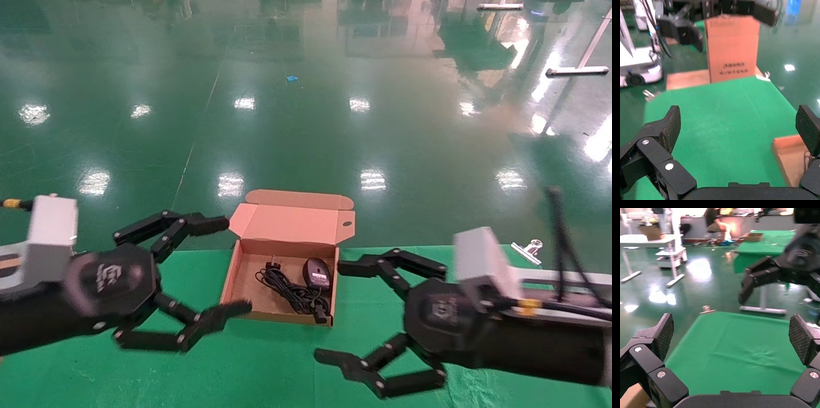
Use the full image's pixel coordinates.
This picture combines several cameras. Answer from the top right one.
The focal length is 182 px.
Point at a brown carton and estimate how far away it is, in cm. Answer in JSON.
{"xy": [732, 49], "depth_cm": 142.2}
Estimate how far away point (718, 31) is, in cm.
131.1
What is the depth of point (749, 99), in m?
0.766
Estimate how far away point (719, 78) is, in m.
1.590
